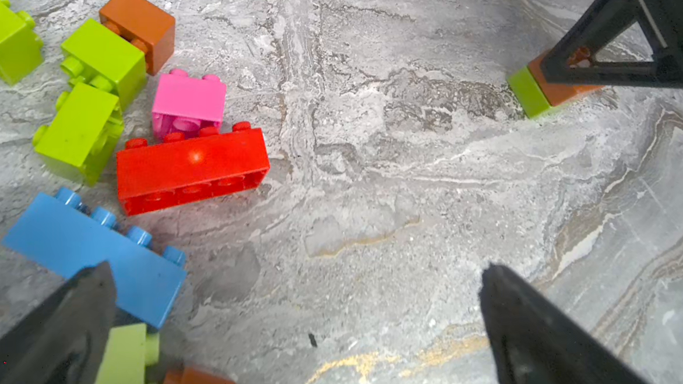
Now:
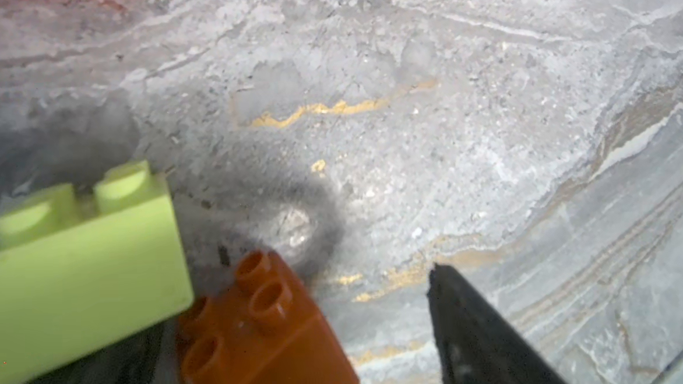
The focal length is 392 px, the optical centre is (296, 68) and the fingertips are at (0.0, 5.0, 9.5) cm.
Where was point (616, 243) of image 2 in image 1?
[596, 329]
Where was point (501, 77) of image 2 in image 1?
[462, 211]
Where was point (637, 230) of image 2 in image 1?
[612, 317]
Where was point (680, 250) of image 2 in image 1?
[662, 335]
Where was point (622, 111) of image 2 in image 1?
[561, 224]
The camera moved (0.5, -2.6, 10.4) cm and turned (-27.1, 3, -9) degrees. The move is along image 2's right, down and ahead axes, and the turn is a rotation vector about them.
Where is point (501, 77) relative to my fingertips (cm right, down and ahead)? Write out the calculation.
Same point in image 1: (462, 211)
Lens distortion: small
Without the rotation = (462, 211) rotated by (27.1, -3, 9) degrees = (420, 40)
Parallax in x = 420 - 501 = -81 px
Pixels from centre = 420 - 296 = 124 px
Depth = (focal length * move right - pixels from centre * move ahead) / parallax = (392 * 0.5 - 124 * 10.4) / (-81) = (196 - 1289.6) / (-81) = -1093.6 / (-81) = 13.5 cm
Right of the camera = (x - centre x) * depth / focal length = (501 - 296) * 13.5 / 392 = 7.1 cm
Down from the camera = (y - centre y) * depth / focal length = (77 - 68) * 13.5 / 392 = 0.3 cm
From the fingertips = (right, down, depth) - fingertips = (7.1, 0.3, 13.5) - (0.0, 5.0, 9.5) = (7.1, -4.7, 4.0) cm
Is that point where the fingertips would close? no
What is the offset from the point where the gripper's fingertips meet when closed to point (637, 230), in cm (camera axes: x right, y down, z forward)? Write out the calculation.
Same point in image 1: (612, 317)
Lens distortion: small
Without the rotation = (612, 317) rotated by (27.1, -3, 9) degrees = (510, 135)
Parallax in x = 510 - 637 = -127 px
Pixels from centre = 510 - 296 = 214 px
Depth = (focal length * move right - pixels from centre * move ahead) / parallax = (392 * 0.5 - 214 * 10.4) / (-127) = (196 - 2225.6) / (-127) = -2029.6 / (-127) = 16.0 cm
Right of the camera: about 14.0 cm
Down from the camera: about 6.2 cm
From the fingertips = (right, down, depth) - fingertips = (14.0, 6.2, 16.0) - (0.0, 5.0, 9.5) = (14.0, 1.2, 6.5) cm
Is that point where the fingertips would close? no
